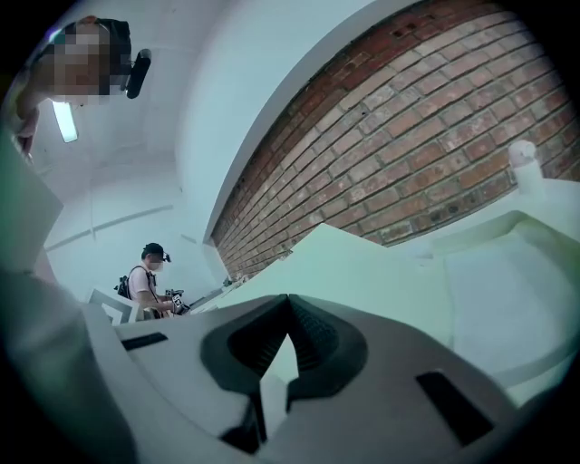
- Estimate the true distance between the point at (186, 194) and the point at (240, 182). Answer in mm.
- 1298 millimetres
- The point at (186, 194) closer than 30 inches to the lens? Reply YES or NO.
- NO
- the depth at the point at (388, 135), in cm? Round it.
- 32 centimetres
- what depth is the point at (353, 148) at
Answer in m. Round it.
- 0.40 metres
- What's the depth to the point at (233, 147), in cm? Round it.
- 61 centimetres
